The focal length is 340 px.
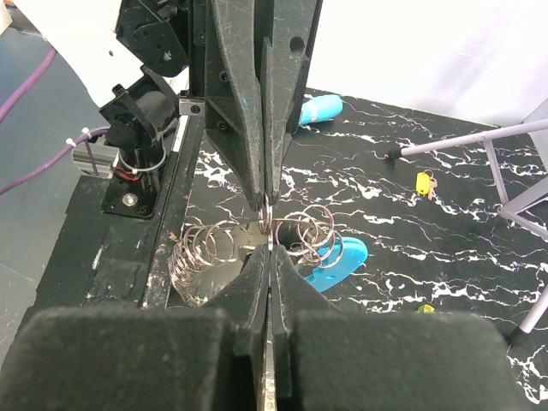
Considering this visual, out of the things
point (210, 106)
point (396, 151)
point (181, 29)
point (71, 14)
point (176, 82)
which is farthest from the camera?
point (396, 151)

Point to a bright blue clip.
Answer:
(338,260)

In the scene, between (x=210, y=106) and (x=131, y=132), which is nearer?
(x=210, y=106)

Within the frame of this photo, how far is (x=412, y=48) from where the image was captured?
0.646m

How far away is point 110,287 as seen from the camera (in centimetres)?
41.5

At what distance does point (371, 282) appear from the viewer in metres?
0.487

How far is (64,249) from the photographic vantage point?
0.423 meters

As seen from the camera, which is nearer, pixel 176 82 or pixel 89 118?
pixel 176 82

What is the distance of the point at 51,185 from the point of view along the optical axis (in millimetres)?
464

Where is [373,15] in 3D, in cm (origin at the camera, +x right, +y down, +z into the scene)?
(17.9, -34.8, 59.9)

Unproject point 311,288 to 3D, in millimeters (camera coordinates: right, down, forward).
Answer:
(10, 23, 95)

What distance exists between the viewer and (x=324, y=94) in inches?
26.69

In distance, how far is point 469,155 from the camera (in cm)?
67.2

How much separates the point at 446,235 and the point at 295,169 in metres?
0.274

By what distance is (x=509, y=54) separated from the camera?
2.125 ft

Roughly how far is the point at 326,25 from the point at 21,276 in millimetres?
621

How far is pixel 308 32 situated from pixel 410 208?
468 millimetres

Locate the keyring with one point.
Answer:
[205,244]
